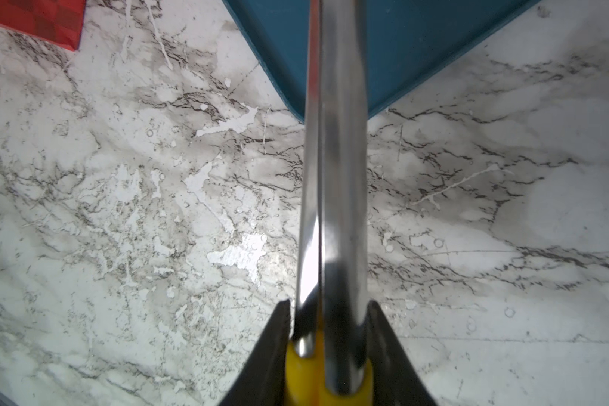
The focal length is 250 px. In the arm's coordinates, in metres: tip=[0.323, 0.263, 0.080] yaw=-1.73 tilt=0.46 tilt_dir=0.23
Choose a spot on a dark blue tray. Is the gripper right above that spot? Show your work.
Dark blue tray: at (438, 2)
Where the gripper would land: (330, 318)
Offset right in the image ≈ 0.048 m
Offset up in the image ≈ 0.136 m
Image right, in the arm's axes = (cos(yaw), sin(yaw)) = (cos(-1.73), sin(-1.73)) = (-0.159, -0.987)
Image up, in the arm's axes = (-sin(yaw), cos(yaw)) = (0.987, -0.159)
Move = offset right × image right + offset up × image up = 0.048 × (-0.159, -0.987) + 0.136 × (0.987, -0.159) = (0.127, -0.069) m
Target = tip + move = (0.323, 0.263) + (0.127, -0.069) = (0.450, 0.194) m
Length of the move = √(0.127² + (-0.069)²) = 0.145 m
Lined up (within 0.02 m)? 0.145 ≥ 0.02, so no
